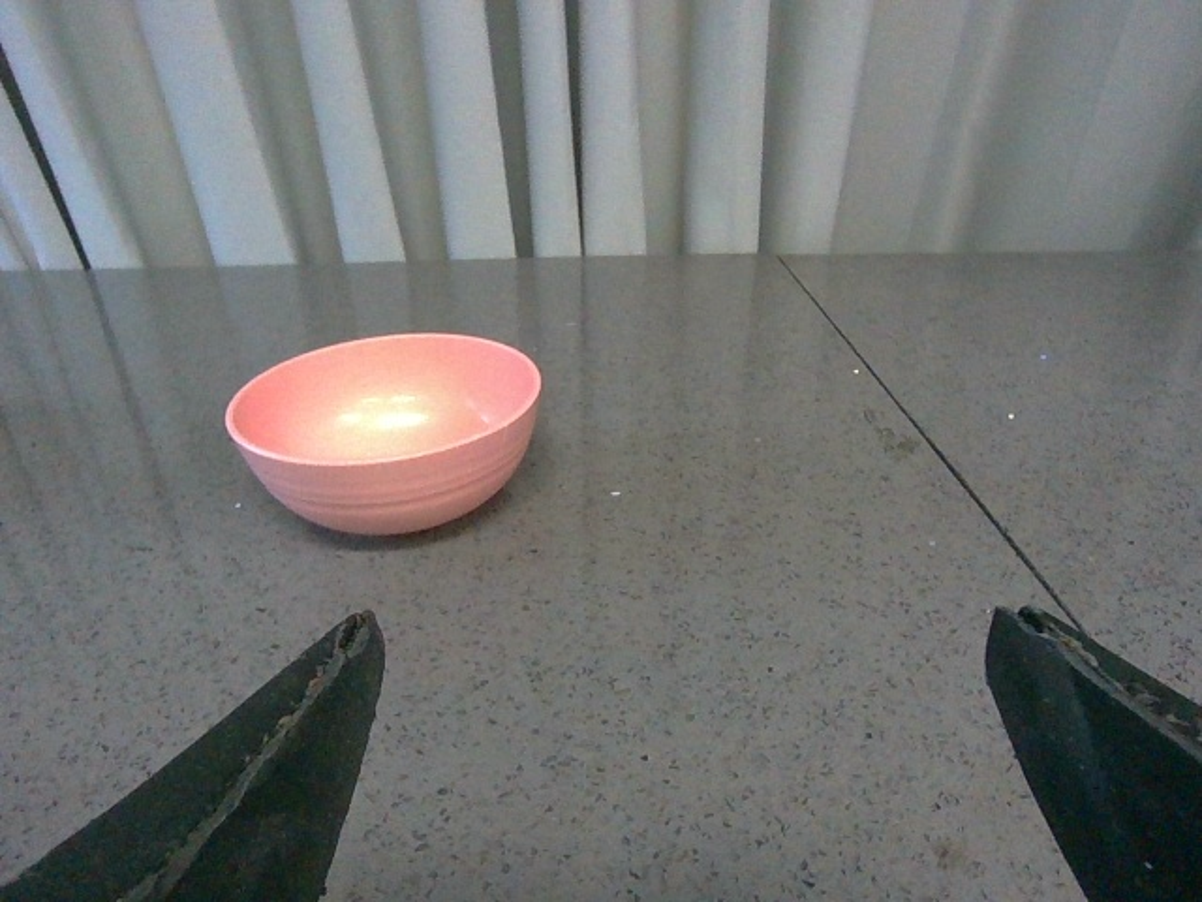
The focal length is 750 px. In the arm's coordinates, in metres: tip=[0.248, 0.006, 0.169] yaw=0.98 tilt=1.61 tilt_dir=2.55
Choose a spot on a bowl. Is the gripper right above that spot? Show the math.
Bowl: at (384, 433)
Spot straight below the gripper: below the image
Gap right in the image ≈ -0.125 m
Gap up in the image ≈ 0.275 m
Image right, in the arm's axes = (cos(yaw), sin(yaw)) = (cos(0.98), sin(0.98)) = (0.557, 0.830)
Image up, in the arm's axes = (-sin(yaw), cos(yaw)) = (-0.830, 0.557)
Move = gap right × image right + gap up × image up = -0.125 × (0.557, 0.830) + 0.275 × (-0.830, 0.557) = (-0.298, 0.049) m
Goal = tip + move = (0.248, 0.006) + (-0.298, 0.049) = (-0.050, 0.055) m
Distance to move = √((-0.298)² + 0.049²) = 0.302 m
Lined up (within 0.02 m)? 0.302 ≥ 0.02, so no
